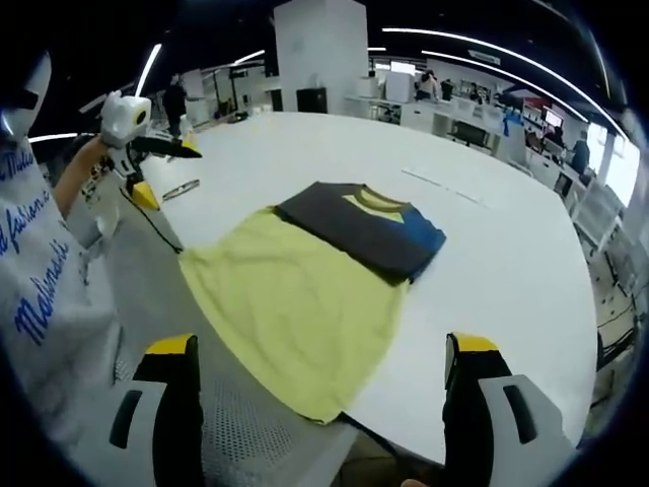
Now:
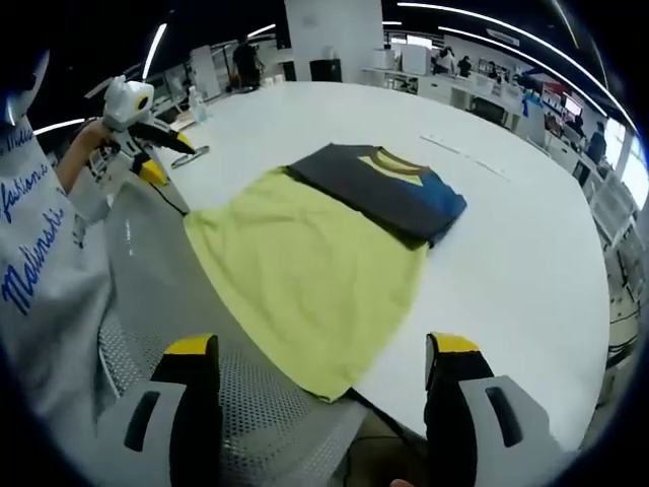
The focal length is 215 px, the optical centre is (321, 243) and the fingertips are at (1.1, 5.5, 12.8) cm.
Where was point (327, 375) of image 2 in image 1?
[320, 400]
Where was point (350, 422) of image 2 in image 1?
[341, 444]
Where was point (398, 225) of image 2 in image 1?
[380, 264]
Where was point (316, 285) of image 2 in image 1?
[305, 322]
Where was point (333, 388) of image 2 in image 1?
[326, 411]
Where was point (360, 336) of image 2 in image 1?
[347, 367]
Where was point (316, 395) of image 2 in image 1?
[311, 418]
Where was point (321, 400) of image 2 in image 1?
[316, 423]
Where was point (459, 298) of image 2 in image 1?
[439, 328]
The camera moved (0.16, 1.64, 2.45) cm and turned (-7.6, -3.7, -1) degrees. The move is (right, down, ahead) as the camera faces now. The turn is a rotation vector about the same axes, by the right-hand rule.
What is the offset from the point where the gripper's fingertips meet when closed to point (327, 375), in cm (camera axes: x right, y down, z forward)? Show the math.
Match in image 1: (320, 400)
Lens distortion: too large to triangulate
Depth by eye: about 18.0 cm
Right of the camera: about 0.6 cm
Down from the camera: about 12.8 cm
From the fingertips = (right, down, depth) - fingertips = (0.6, 12.8, 18.0) - (1.1, 5.5, 12.8) = (-0.5, 7.3, 5.2) cm
Between the fingers? no
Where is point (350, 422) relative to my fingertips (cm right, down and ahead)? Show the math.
Match in image 1: (341, 444)
Lens distortion: too large to triangulate
Depth by eye: about 14.2 cm
Right of the camera: about 2.6 cm
Down from the camera: about 16.1 cm
From the fingertips = (right, down, depth) - fingertips = (2.6, 16.1, 14.2) - (1.1, 5.5, 12.8) = (1.5, 10.6, 1.4) cm
Between the fingers? no
